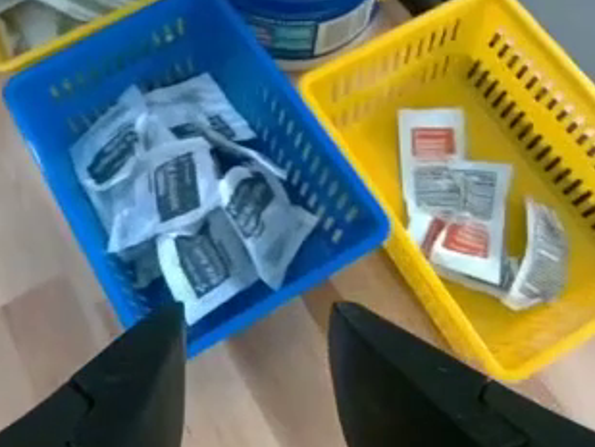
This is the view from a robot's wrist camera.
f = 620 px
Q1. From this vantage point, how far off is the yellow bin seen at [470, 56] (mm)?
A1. 320 mm

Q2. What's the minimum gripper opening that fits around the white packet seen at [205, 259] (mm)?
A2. 39 mm

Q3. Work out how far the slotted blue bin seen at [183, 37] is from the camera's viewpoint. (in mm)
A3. 316 mm

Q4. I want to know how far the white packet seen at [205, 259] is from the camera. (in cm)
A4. 27.6 cm

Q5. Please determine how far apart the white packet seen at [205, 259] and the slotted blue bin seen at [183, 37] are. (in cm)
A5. 11.8 cm

